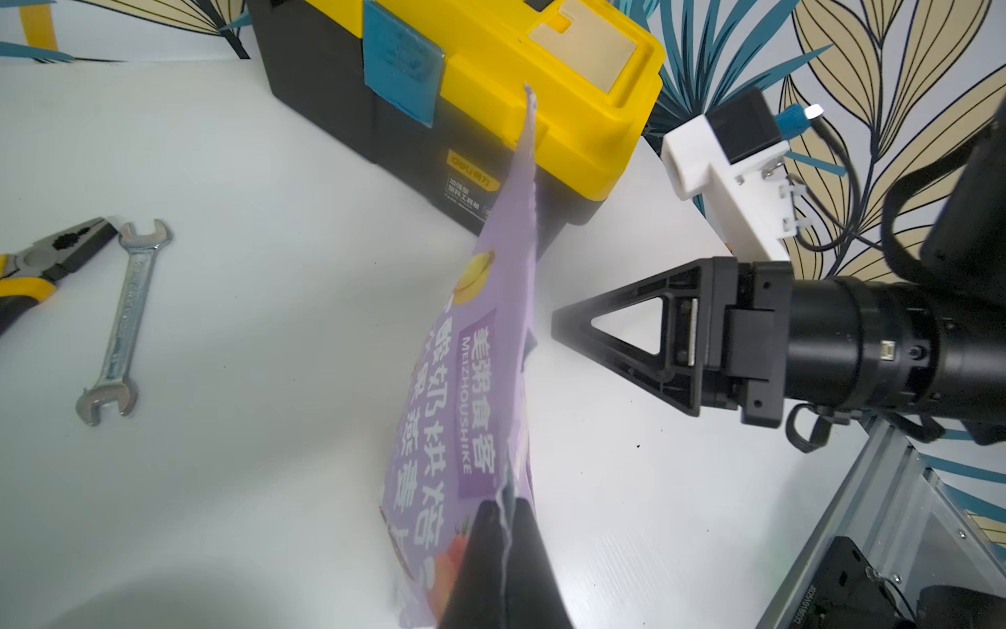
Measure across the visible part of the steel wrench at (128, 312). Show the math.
Real span ≈ 12.3 cm
Edge pixels: (105, 404), (148, 234)
Apparent span = √((148 − 105)² + (404 − 234)²) = 175 px
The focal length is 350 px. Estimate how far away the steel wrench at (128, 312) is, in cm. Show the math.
Distance = focal length × real span ÷ apparent span = 350 × 12.3 ÷ 175 = 24.6 cm
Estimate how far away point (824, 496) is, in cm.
39.8
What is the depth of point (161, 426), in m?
0.237
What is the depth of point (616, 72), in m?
0.269
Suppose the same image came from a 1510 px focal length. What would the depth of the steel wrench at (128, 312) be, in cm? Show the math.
Distance = focal length × real span ÷ apparent span = 1510 × 12.3 ÷ 175 = 106.1 cm
